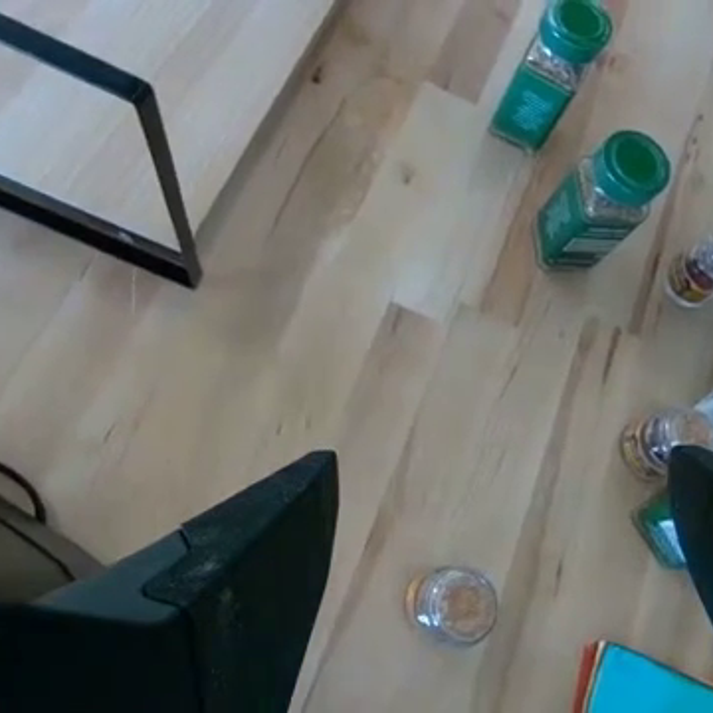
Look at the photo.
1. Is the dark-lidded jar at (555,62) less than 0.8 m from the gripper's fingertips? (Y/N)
Y
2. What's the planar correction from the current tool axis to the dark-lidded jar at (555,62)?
0.064 m right and 0.096 m up
